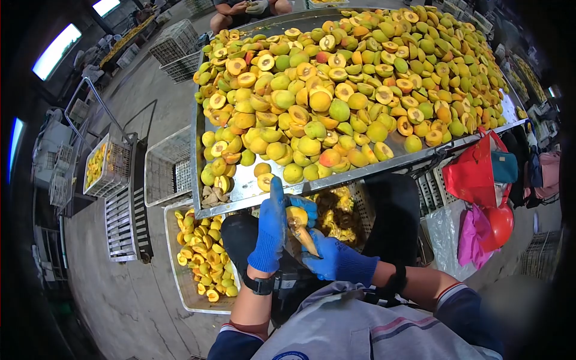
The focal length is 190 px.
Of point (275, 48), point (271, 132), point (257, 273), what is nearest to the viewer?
point (257, 273)

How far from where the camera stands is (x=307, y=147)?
49.1cm

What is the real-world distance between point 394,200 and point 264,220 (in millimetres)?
334

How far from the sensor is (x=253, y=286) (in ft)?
0.935

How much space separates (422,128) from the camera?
1.636ft

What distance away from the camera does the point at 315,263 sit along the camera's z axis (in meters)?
0.303

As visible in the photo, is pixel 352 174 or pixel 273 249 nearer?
pixel 273 249

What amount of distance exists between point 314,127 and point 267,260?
339 mm

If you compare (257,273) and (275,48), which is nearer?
(257,273)

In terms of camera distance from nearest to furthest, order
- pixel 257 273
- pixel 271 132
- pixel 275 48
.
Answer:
pixel 257 273
pixel 271 132
pixel 275 48

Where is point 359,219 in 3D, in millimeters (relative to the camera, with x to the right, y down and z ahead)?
(309, 175, 809)

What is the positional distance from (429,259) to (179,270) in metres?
1.200

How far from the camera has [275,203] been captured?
11.30 inches

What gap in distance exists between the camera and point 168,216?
2.501 feet

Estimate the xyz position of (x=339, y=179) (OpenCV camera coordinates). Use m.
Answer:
(0.124, -0.008, 0.485)

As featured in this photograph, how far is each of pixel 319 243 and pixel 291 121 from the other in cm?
35.5

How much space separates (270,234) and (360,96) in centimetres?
45.4

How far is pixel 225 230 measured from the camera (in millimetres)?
451

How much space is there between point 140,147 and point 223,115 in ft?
4.126

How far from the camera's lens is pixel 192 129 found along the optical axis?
2.006 ft

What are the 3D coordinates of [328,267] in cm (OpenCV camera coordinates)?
(6.1, 14.5, 28.7)

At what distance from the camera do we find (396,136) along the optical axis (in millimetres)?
564

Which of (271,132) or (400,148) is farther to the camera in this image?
(400,148)
